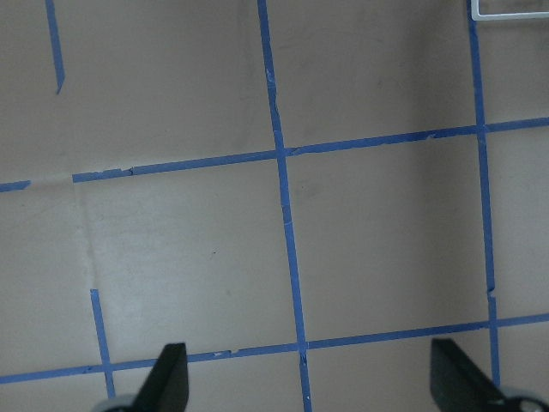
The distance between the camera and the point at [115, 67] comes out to 0.46 m.
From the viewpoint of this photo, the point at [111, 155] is 0.47 m away.
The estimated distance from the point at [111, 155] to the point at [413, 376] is 0.45 m.
